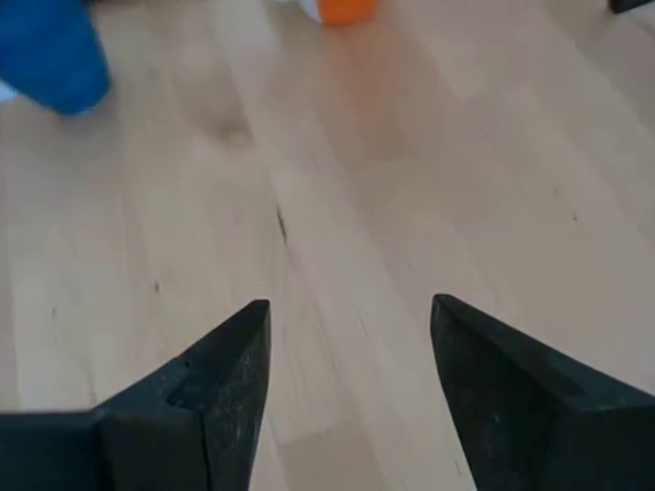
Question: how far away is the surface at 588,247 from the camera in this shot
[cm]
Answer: ~25.6 cm.

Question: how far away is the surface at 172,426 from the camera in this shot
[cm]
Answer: ~4.7 cm.

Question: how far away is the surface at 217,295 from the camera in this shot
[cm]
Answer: ~26.8 cm.

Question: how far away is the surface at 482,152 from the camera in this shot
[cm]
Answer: ~28.7 cm.

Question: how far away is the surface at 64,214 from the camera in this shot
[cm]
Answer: ~30.3 cm.

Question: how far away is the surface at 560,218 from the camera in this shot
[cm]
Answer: ~26.4 cm.

